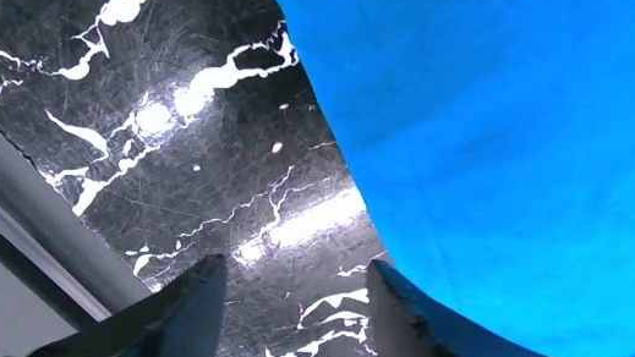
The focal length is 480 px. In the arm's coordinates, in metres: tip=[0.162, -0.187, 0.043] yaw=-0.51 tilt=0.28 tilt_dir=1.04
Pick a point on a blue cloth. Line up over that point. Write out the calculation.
Blue cloth: at (494, 51)
Where the gripper would land: (293, 203)
Error right in the picture ≈ 0.061 m
Error up in the picture ≈ 0.058 m
Picture right, in the arm's axes = (cos(yaw), sin(yaw)) = (cos(-0.51), sin(-0.51)) = (0.873, -0.488)
Picture up, in the arm's axes = (-sin(yaw), cos(yaw)) = (0.488, 0.873)
Move = error right * picture right + error up * picture up = 0.061 * (0.873, -0.488) + 0.058 * (0.488, 0.873) = (0.082, 0.021) m
Target = tip + move = (0.162, -0.187) + (0.082, 0.021) = (0.244, -0.166) m
Distance to move = sqrt(0.082^2 + 0.021^2) = 0.085 m
Lined up to begin with (within 0.02 m)? 0.085 >= 0.02, so no
